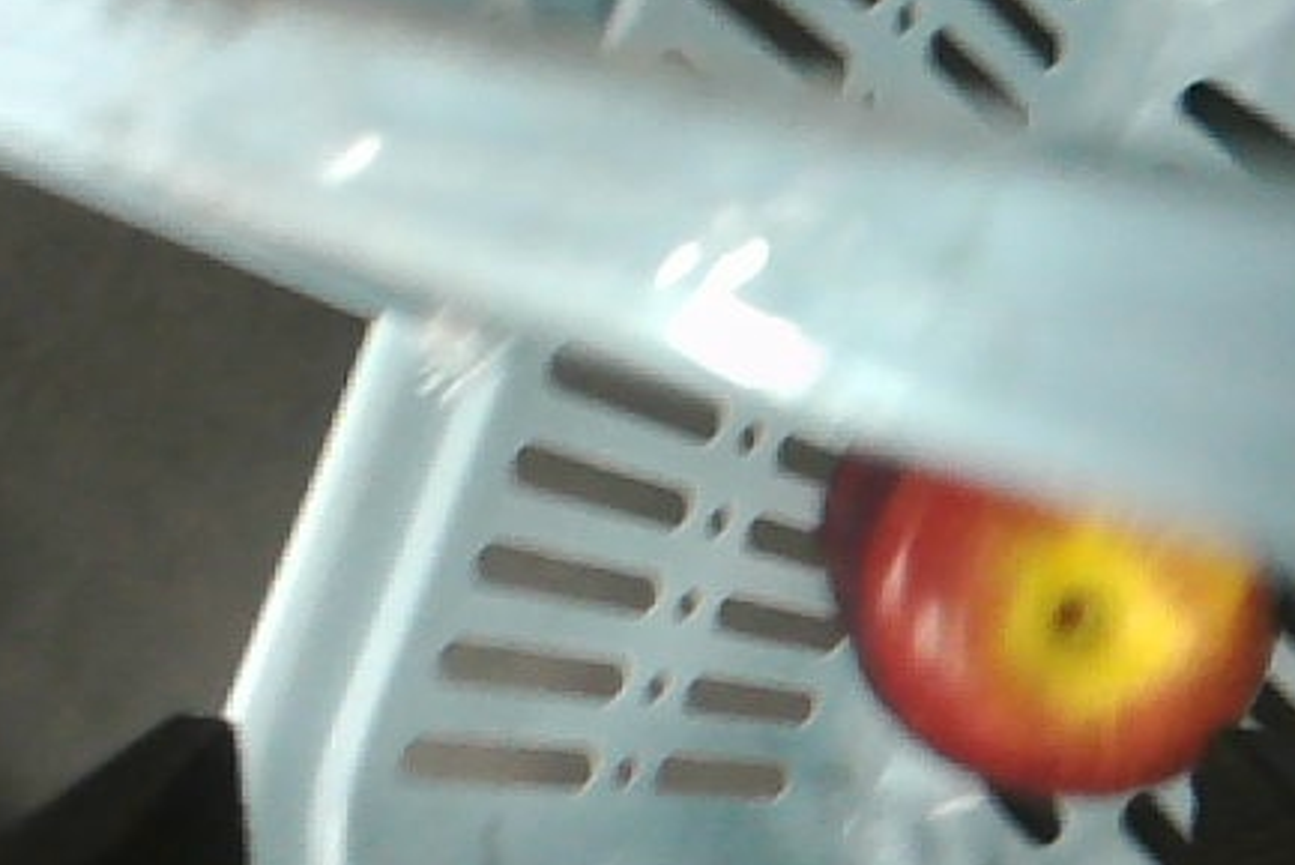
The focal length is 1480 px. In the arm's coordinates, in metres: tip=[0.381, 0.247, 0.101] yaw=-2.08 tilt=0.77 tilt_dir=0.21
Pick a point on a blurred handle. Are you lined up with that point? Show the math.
Blurred handle: at (761, 237)
Spot straight below the gripper: (1183, 793)
Error right in the image ≈ 0.021 m, after correcting for the viewing angle (in raw pixels, the point is left of the landing spot)
Error up in the image ≈ 0.037 m
Image right, in the arm's axes = (cos(yaw), sin(yaw)) = (cos(-2.08), sin(-2.08)) = (-0.487, -0.873)
Image up, in the arm's axes = (-sin(yaw), cos(yaw)) = (0.873, -0.487)
Move = error right * image right + error up * image up = 0.021 * (-0.487, -0.873) + 0.037 * (0.873, -0.487) = (0.022, -0.036) m
Goal = tip + move = (0.381, 0.247) + (0.022, -0.036) = (0.403, 0.211) m
Length of the move = sqrt(0.022^2 + (-0.036)^2) = 0.042 m
Lined up (within 0.02 m)? 0.042 >= 0.02, so no
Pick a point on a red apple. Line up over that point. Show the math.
Red apple: at (1054, 636)
Spot straight below the gripper: (1183, 793)
Error right in the image ≈ -0.013 m
Error up in the image ≈ 0.024 m
Image right, in the arm's axes = (cos(yaw), sin(yaw)) = (cos(-2.08), sin(-2.08)) = (-0.487, -0.873)
Image up, in the arm's axes = (-sin(yaw), cos(yaw)) = (0.873, -0.487)
Move = error right * image right + error up * image up = -0.013 * (-0.487, -0.873) + 0.024 * (0.873, -0.487) = (0.027, 0.000) m
Goal = tip + move = (0.381, 0.247) + (0.027, 0.000) = (0.408, 0.247) m
Length of the move = sqrt(0.027^2 + 0.000^2) = 0.027 m
Lined up already (within 0.02 m)? 0.027 >= 0.02, so no
